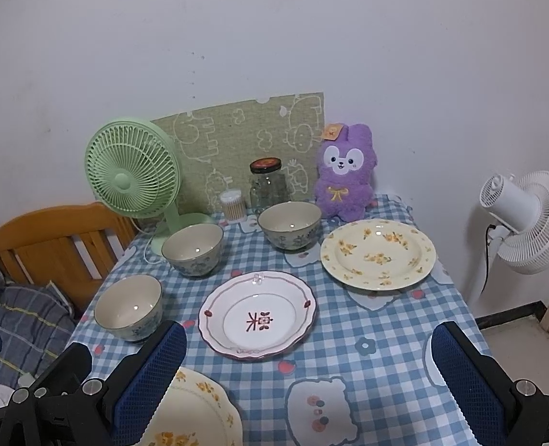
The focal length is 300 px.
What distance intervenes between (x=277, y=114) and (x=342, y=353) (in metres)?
0.536

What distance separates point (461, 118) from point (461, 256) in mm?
469

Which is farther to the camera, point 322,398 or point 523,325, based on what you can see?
point 523,325

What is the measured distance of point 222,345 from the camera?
0.375 metres

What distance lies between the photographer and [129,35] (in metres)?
0.562

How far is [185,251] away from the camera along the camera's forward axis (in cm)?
58.5

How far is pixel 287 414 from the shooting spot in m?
0.299

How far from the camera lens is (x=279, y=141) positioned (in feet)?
2.301

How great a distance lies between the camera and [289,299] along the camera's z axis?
0.461 m

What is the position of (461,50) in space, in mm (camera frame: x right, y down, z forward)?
(448, -445, 538)

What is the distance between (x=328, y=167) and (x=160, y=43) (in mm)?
507

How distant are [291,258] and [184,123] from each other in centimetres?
42.1

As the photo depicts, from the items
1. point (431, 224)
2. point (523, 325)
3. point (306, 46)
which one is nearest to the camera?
point (306, 46)

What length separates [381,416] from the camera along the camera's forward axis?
271 millimetres

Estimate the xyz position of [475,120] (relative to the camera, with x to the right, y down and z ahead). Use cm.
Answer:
(52.4, -28.7, 62.5)

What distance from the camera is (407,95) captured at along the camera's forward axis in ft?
2.030

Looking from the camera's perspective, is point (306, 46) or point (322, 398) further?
point (306, 46)

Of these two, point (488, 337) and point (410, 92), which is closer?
point (410, 92)

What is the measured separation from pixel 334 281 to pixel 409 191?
0.410 meters

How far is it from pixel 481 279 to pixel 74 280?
4.509ft

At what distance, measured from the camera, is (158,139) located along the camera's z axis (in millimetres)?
496

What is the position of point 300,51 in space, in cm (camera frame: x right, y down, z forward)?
(4.7, -38.9, 58.9)

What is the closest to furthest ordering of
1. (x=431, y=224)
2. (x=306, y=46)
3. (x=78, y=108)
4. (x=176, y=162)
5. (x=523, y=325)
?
1. (x=176, y=162)
2. (x=306, y=46)
3. (x=78, y=108)
4. (x=431, y=224)
5. (x=523, y=325)
